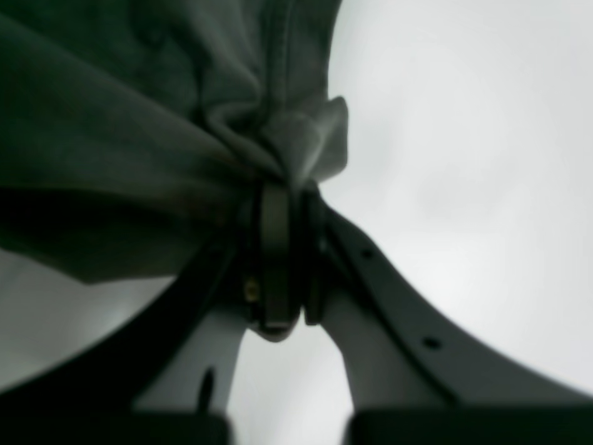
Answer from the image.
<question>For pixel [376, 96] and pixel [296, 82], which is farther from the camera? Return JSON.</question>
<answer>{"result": "pixel [376, 96]"}</answer>
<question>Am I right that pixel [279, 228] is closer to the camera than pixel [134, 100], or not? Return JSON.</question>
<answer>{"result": true}</answer>
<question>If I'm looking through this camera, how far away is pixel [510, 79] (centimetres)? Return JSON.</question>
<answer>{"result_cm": 17.5}</answer>
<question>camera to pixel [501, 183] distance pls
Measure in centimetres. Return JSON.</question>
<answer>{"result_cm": 18.3}</answer>
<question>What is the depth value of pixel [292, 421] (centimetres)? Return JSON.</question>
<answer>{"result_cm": 18.1}</answer>
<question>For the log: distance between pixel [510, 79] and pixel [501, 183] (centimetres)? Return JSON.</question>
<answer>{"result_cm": 5.3}</answer>
